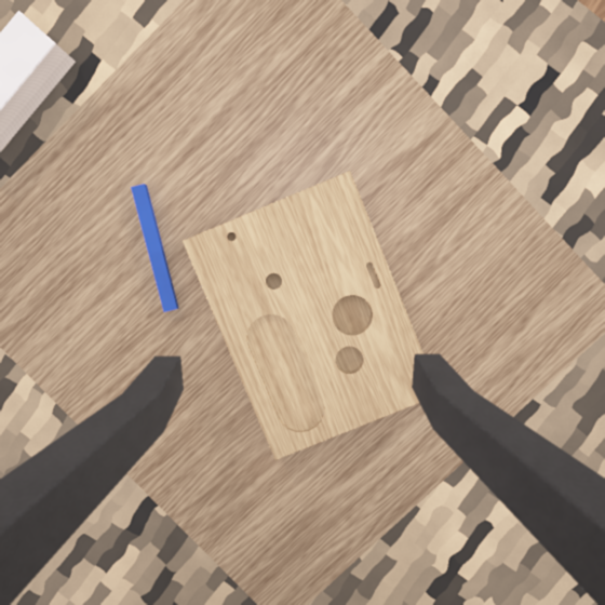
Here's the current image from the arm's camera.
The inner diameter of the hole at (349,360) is 2.1 cm.
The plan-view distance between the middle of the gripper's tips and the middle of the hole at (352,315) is 3.7 cm.
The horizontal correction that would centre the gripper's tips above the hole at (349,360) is 4.9 cm.
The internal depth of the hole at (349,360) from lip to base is 1.0 cm.
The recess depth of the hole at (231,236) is 0.8 cm.
